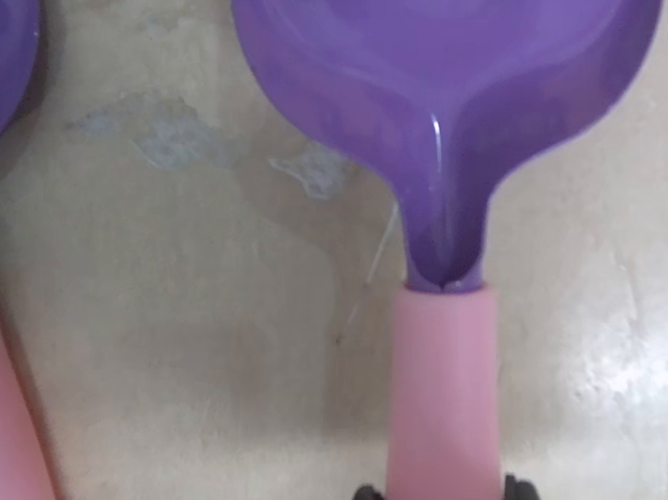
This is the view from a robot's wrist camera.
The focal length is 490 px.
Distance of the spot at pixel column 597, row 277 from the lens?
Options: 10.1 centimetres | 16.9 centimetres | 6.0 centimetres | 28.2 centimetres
10.1 centimetres
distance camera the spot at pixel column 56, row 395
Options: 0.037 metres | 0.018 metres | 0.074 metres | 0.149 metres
0.149 metres
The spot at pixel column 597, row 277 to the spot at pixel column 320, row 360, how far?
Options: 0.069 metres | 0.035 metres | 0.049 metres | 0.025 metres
0.069 metres
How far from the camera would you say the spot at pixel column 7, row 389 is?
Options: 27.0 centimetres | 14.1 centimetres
14.1 centimetres
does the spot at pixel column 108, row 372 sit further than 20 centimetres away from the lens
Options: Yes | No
No
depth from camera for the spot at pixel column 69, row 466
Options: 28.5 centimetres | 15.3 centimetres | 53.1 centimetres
15.3 centimetres
